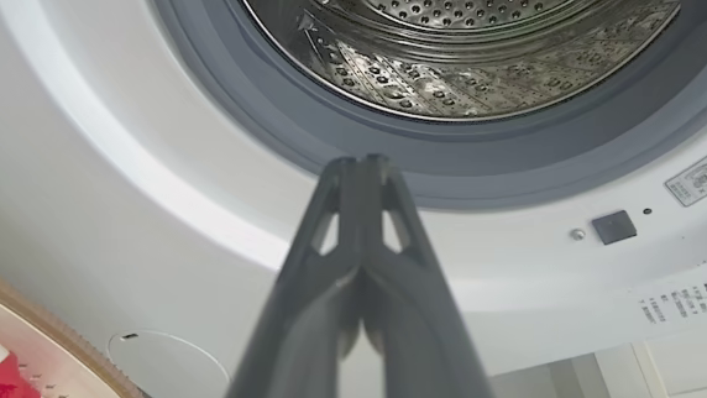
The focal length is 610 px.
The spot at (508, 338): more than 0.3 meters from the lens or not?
yep

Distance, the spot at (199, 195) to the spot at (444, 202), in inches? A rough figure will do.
approx. 7 inches

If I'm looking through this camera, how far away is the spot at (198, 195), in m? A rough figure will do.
approx. 0.43 meters

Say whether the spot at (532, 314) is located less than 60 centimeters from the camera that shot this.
yep

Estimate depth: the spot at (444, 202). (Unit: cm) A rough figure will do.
approx. 40 centimeters

